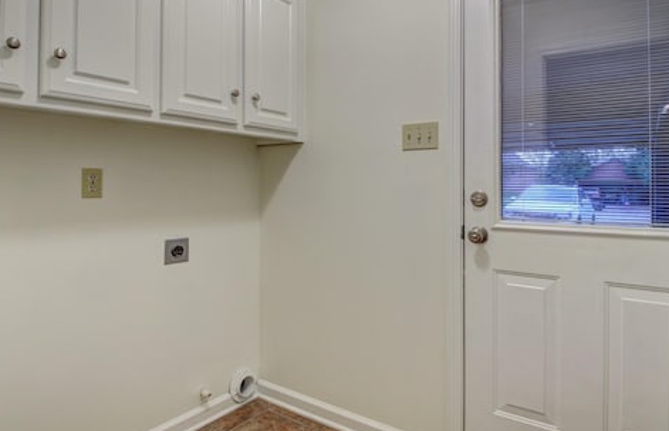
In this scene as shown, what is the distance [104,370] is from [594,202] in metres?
1.91

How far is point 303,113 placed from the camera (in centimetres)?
208

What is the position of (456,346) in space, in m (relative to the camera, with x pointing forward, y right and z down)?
(1.66, 0.48, 0.50)

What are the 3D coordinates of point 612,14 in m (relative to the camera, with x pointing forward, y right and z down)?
(1.30, 0.91, -0.66)

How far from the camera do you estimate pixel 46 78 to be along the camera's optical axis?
128 centimetres

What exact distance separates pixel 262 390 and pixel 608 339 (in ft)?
5.52

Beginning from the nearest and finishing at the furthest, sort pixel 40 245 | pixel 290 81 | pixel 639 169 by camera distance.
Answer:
pixel 639 169, pixel 40 245, pixel 290 81

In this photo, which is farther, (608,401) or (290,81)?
(290,81)

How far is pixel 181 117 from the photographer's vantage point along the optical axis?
5.31 feet

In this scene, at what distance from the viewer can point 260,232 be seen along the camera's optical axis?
234 centimetres

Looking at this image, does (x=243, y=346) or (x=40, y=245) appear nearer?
(x=40, y=245)

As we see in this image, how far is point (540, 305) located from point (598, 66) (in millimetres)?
839

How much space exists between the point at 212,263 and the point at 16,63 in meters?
1.16

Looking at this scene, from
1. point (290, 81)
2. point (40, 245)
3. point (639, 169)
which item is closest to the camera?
point (639, 169)

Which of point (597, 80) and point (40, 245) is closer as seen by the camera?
point (597, 80)

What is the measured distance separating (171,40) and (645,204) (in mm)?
1695

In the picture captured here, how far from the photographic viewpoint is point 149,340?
76.0 inches

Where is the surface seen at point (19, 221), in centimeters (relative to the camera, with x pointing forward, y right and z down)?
(155, -105, 1)

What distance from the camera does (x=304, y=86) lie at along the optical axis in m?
2.08

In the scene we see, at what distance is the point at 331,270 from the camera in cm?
206

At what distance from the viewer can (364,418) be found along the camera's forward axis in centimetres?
197

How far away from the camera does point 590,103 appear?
1349 millimetres

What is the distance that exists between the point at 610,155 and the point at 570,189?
16 centimetres
